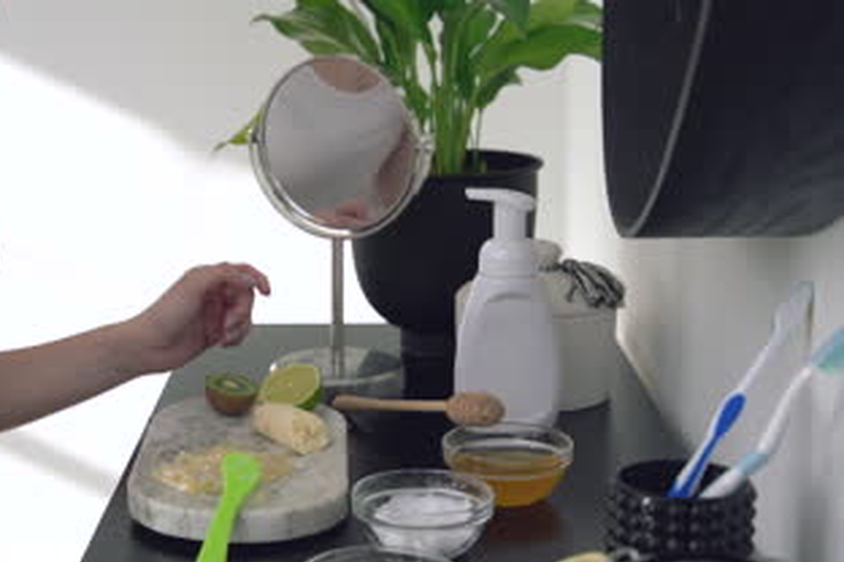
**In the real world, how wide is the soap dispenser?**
0.2 ft

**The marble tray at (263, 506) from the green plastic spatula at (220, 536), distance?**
0.2 ft

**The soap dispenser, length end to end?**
0.5 ft

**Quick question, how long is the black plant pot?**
0.7 ft

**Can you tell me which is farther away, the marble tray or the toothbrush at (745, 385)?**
the marble tray

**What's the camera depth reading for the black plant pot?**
6.1 ft

